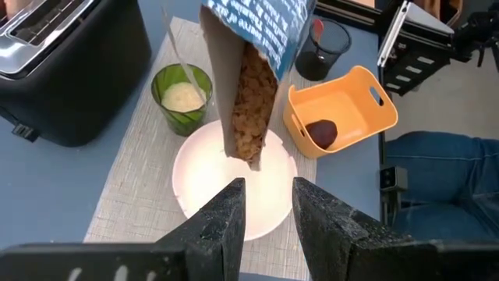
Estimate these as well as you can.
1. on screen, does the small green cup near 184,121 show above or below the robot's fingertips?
Above.
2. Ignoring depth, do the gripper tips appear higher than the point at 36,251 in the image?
Yes.
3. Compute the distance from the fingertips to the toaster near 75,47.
About 33 cm.
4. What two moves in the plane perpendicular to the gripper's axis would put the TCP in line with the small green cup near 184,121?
Left by 12 cm, down by 5 cm.
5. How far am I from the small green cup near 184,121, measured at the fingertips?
About 32 cm.
